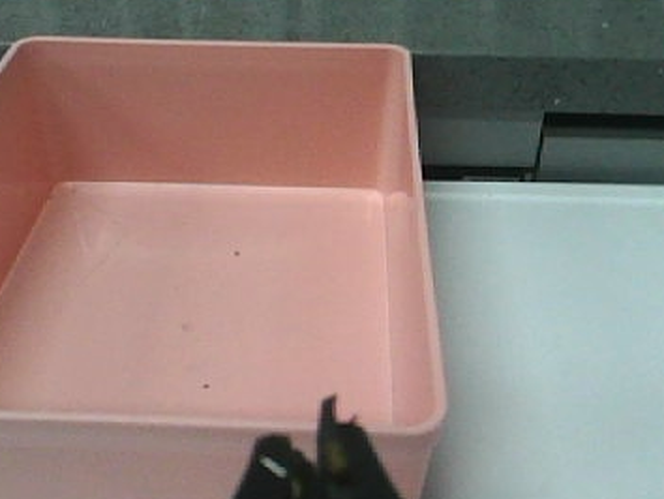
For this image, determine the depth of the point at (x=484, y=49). Approx. 58.4 centimeters
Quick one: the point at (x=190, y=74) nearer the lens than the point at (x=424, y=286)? No
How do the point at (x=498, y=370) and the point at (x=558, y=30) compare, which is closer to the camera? The point at (x=498, y=370)
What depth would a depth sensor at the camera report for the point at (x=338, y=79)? Approx. 56.5 centimeters
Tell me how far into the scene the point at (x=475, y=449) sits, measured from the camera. Approx. 43.5 centimeters
